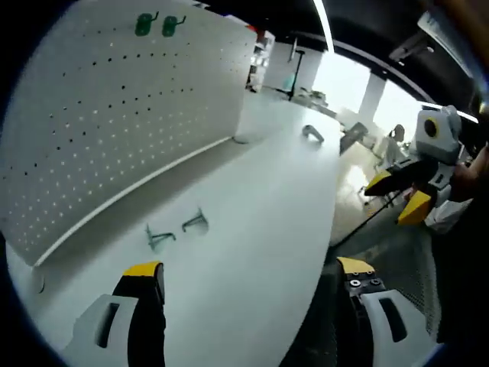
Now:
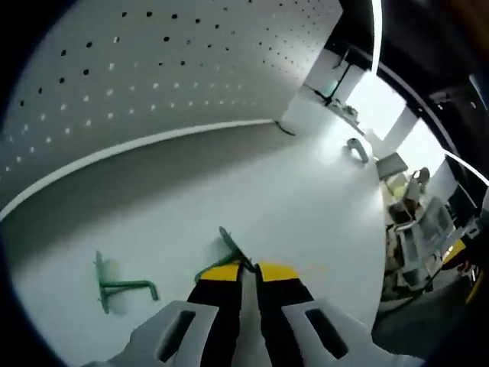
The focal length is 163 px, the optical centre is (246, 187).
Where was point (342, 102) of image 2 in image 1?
[308, 89]
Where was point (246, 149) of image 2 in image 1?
[210, 164]
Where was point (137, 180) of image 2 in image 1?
[156, 195]
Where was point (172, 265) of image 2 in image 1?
[180, 224]
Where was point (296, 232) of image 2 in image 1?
[244, 200]
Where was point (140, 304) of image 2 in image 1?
[169, 244]
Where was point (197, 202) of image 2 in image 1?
[187, 197]
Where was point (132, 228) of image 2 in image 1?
[159, 215]
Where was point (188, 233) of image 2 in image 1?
[185, 210]
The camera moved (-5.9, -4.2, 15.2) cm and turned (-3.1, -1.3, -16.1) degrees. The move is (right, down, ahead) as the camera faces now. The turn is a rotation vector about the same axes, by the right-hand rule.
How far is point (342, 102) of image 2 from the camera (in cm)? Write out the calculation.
Match in image 1: (308, 89)
Lens distortion: too large to triangulate
Depth by eye ≈ 387.9 cm
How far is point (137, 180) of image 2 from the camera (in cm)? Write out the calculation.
Match in image 1: (156, 195)
Lens distortion: too large to triangulate
Depth by eye ≈ 13.5 cm
